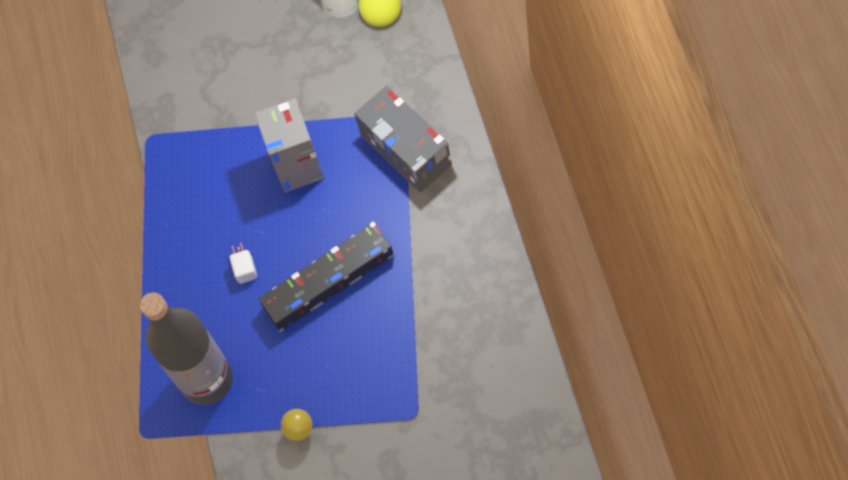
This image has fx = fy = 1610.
Q: Which one is more in the foreground, the plug at [243, 265] or the point at [570, 126]?
A: the plug at [243, 265]
Q: Estimate how far the point at [373, 113] lies from the box at [326, 276] in the physical scene. I need it in m.
A: 0.25m
Q: Length of the straight line joining the ball at [296, 424] and the point at [570, 126]? I need it in m.
A: 0.99m
Q: What's the camera's distance to the box at [326, 276]? I need it in m.
A: 2.25m
Q: The ball at [296, 424]: more than 3m from the lens or not?
A: no
